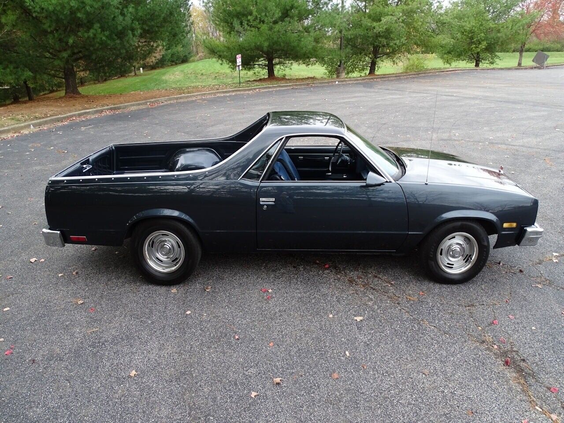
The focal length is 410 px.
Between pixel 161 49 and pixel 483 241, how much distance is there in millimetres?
27797

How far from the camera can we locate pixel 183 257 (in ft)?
13.3

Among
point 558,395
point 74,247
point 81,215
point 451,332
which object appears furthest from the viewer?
point 74,247

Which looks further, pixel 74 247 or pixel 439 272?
pixel 74 247

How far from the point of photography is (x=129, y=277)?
170 inches

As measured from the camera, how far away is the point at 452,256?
4023mm

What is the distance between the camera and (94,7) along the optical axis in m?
13.9

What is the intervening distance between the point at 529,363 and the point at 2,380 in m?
3.82

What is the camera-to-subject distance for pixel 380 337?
333 cm

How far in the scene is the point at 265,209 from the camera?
153 inches

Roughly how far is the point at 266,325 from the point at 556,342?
2.29 metres

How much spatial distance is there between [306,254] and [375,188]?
4.15 ft

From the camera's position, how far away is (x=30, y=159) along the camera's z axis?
902cm

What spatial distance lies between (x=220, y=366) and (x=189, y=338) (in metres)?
0.45

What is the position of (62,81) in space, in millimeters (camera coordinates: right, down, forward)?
(-15576, -9202, 29422)

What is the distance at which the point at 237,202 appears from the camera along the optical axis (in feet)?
12.8

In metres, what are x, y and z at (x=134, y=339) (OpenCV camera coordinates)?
(-1.20, 1.04, 3.37)

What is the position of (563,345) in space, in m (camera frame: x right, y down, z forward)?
(2.19, 1.04, 3.22)

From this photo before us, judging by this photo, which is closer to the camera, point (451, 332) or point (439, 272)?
point (451, 332)

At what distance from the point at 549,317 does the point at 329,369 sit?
6.71 ft

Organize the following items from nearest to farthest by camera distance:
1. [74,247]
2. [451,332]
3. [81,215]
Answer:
[451,332] < [81,215] < [74,247]

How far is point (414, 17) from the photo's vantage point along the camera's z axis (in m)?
25.6

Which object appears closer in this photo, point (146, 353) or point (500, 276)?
point (146, 353)
